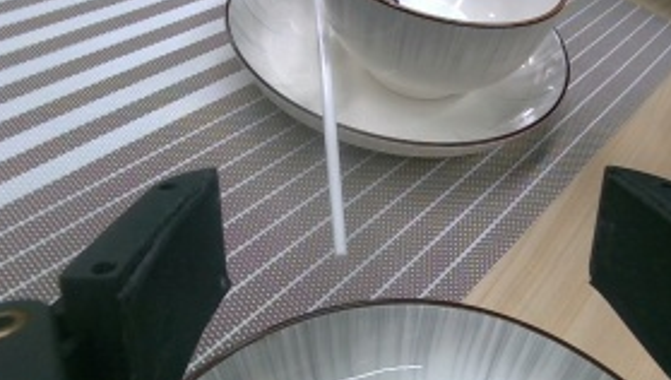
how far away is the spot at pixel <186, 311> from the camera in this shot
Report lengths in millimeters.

84 millimeters

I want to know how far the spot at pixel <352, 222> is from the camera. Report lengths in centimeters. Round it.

23 centimeters

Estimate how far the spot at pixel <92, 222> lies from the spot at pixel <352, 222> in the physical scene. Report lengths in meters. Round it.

0.10 meters

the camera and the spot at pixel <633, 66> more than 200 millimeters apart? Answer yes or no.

yes

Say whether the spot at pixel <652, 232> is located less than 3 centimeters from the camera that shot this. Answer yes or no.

no

